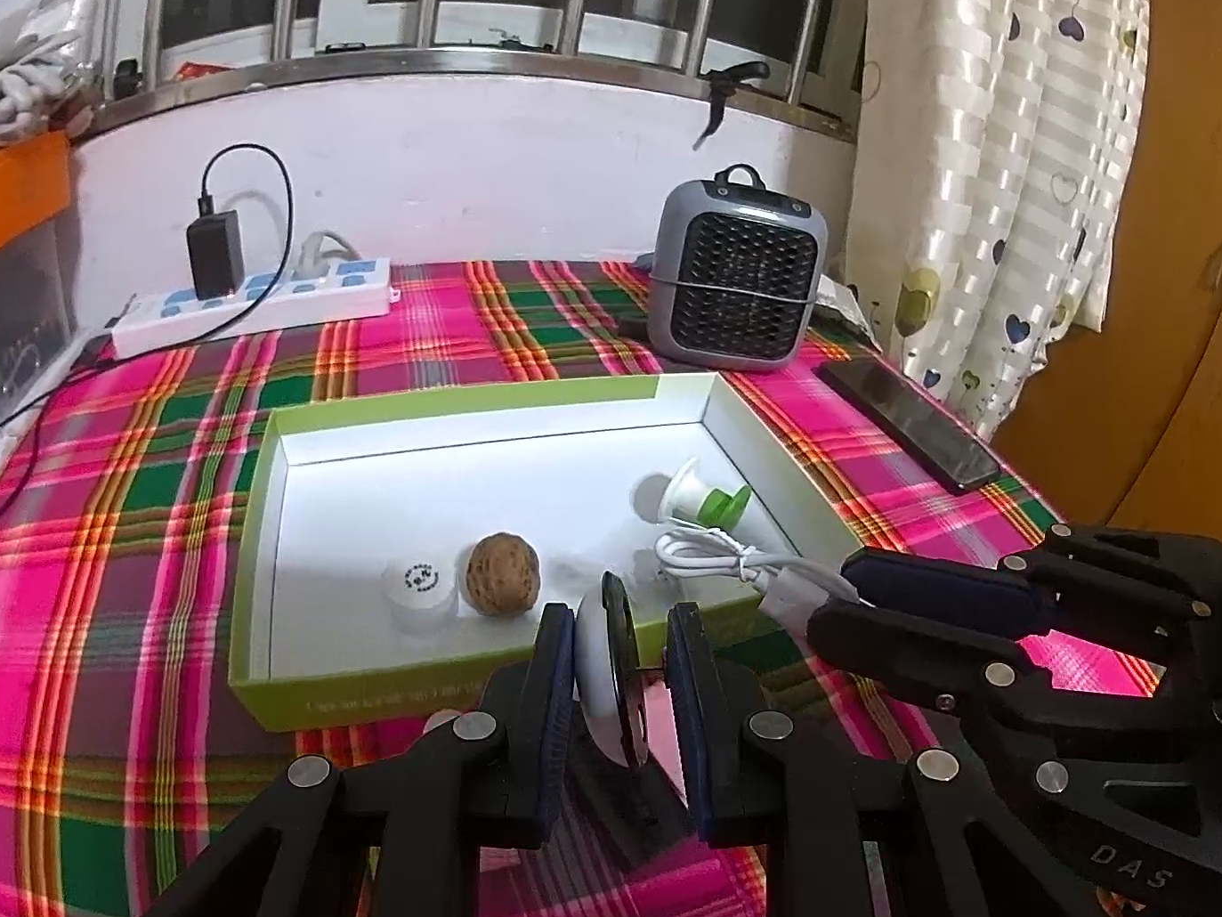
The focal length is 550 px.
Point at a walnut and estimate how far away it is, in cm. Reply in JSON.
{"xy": [501, 580], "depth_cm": 18.5}
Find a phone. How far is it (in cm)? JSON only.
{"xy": [867, 384], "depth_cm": 39.8}
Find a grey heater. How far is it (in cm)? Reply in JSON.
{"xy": [739, 259], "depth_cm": 33.1}
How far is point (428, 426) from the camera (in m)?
0.257
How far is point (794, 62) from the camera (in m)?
0.474
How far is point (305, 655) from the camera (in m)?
0.168
